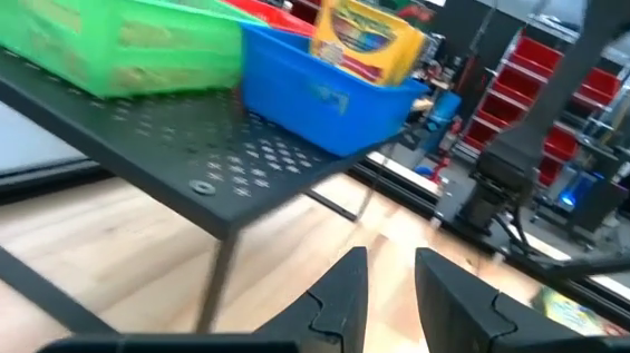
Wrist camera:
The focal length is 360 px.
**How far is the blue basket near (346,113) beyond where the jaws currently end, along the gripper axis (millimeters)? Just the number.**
146

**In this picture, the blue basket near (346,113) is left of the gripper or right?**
left

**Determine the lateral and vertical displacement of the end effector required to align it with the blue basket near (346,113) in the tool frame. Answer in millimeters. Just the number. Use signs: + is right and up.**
(-20, 31)

